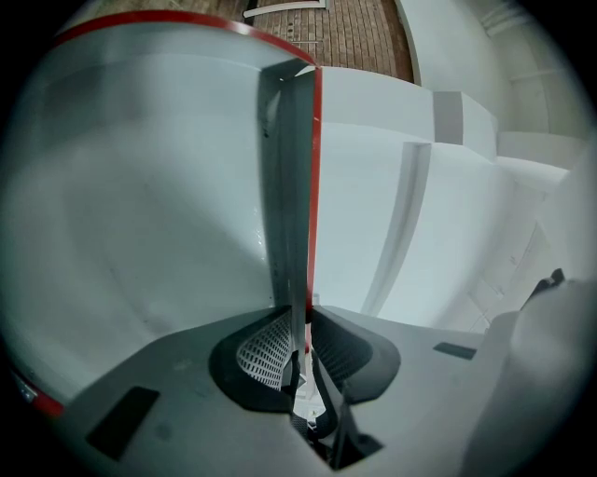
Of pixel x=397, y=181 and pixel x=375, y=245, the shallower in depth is pixel x=397, y=181.
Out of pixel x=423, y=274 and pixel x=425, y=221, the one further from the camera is pixel x=423, y=274.
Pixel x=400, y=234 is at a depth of 44.0 inches.
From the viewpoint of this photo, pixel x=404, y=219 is 41.7 inches away.
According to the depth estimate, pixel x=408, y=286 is 47.8 inches from the camera.
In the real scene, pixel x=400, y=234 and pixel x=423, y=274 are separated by 21.0 inches, point to point.
